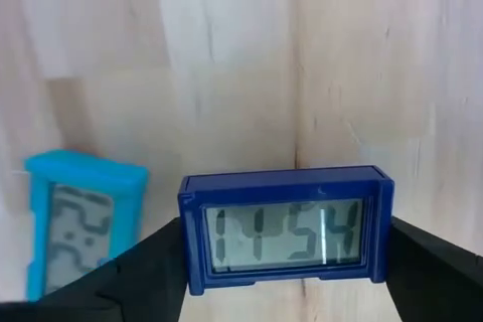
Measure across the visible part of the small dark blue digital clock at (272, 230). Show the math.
Physical size ≈ 6.0 cm
Opposite edges: (184, 236), (390, 222)
Apparent size = √((390 - 184)² + (236 - 222)²) = 206 px
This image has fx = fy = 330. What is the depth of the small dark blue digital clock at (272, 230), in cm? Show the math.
Distance = focal length · physical size / apparent size = 330 · 6.0 / 206 = 9.6 cm
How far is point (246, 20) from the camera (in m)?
0.109
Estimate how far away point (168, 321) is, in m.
0.083
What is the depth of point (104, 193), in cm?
11.1
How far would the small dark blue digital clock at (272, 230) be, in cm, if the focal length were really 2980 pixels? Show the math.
Distance = focal length · physical size / apparent size = 2980 · 6.0 / 206 = 86.8 cm
